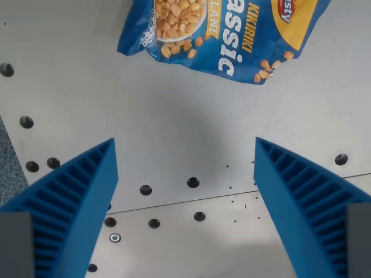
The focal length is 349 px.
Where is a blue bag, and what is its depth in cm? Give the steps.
Location: (220, 32)
Endpoints: (118, 42), (306, 42)
Size in the image = 306 − 118 = 188 px
Actual size ≈ 20.9 cm
Distance from the camera = focal length × actual size / size in the image = 349 × 20.9 / 188 = 38.8 cm
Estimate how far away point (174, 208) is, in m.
0.527
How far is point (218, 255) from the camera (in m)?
0.567
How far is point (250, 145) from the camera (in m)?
0.486
